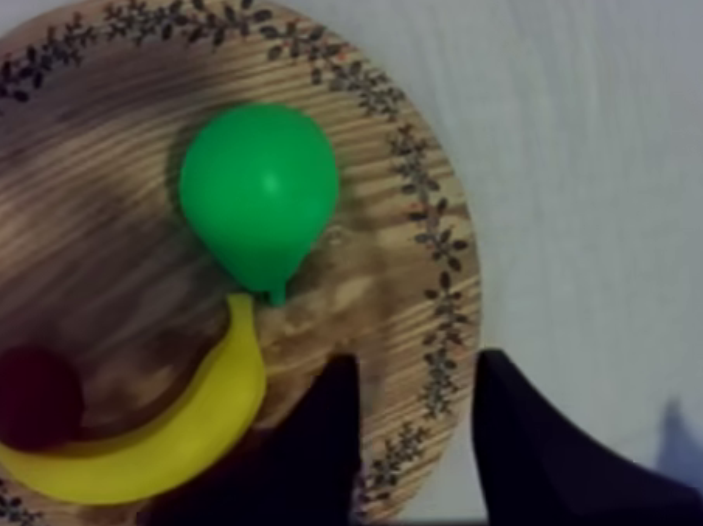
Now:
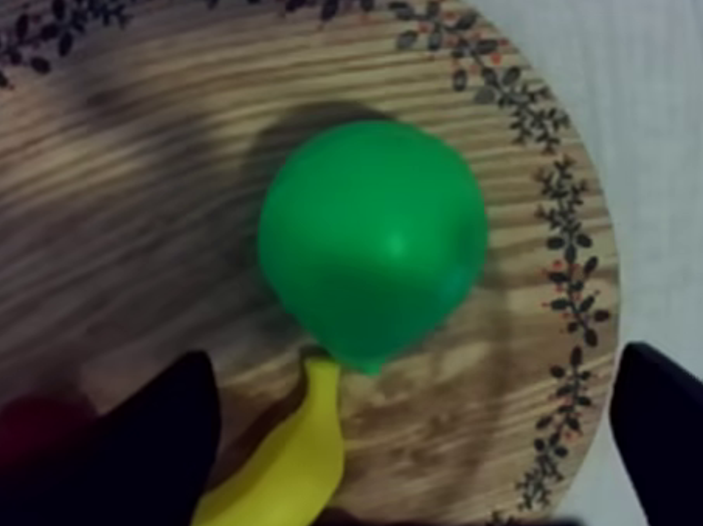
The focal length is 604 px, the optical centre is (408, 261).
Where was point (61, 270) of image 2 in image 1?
[42, 247]
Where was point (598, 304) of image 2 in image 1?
[455, 236]
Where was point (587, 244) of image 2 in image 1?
[436, 188]
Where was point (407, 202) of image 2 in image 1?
[276, 149]
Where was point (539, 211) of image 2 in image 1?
[391, 166]
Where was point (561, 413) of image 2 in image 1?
[442, 330]
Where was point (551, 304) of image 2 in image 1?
[415, 239]
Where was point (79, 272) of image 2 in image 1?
[56, 246]
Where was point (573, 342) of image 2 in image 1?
[440, 268]
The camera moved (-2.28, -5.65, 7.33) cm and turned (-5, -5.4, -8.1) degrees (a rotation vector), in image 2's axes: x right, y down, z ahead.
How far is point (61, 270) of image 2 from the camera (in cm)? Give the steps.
In image 1: (42, 247)
Lens distortion: too large to triangulate
Depth by eye ~ 19.4 cm
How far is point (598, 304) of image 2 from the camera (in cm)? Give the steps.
In image 1: (455, 236)
Lens distortion: small
Corrected for the turn = (455, 236) rotated by (5, 5.4, 8.1) degrees = (520, 193)
Disparity in y = 193 - 304 = -111 px
Pixels from centre = 193 - 261 = -68 px
Depth = (focal length * move down - pixels from centre * move ahead) / disparity = (604 * (-5.65) - (-68) * 7.33) / (-111) = (-3412.6 - (-498.44)) / (-111) = -2914.16 / (-111) = 26.3 cm
